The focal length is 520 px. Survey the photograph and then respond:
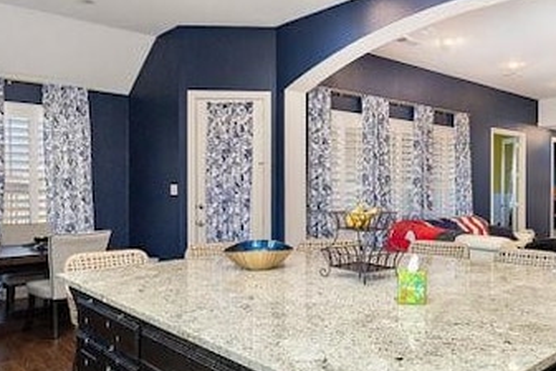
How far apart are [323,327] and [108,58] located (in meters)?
5.66

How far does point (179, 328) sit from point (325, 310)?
50 cm

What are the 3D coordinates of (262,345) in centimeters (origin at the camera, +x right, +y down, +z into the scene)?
(-4, 46, 152)

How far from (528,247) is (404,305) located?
342cm

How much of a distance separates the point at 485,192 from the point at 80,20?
6.25m

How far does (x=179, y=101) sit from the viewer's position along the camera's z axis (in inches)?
233

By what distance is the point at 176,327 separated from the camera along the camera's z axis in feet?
5.90

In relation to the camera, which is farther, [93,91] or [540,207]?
[540,207]

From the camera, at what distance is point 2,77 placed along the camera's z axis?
638 centimetres

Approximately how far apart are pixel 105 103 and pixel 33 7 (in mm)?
1729

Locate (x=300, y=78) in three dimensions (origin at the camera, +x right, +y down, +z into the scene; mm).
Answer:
(255, -1092, 5356)

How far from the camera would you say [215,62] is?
5.86 metres

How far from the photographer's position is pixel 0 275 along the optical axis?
6.12 meters

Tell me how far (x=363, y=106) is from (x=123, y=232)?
11.7 ft

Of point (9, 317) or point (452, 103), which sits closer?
point (9, 317)

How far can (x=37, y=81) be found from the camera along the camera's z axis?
21.6 feet

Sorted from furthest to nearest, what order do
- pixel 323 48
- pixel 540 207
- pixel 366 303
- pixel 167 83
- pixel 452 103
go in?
pixel 540 207, pixel 452 103, pixel 167 83, pixel 323 48, pixel 366 303

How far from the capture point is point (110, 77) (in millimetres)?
6883

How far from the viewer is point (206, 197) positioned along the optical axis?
5900mm

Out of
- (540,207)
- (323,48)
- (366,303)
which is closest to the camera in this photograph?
(366,303)

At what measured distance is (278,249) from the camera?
111 inches

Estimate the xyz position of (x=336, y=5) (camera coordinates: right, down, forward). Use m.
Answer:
(0.58, -1.70, 4.90)

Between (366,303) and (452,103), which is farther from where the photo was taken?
(452,103)
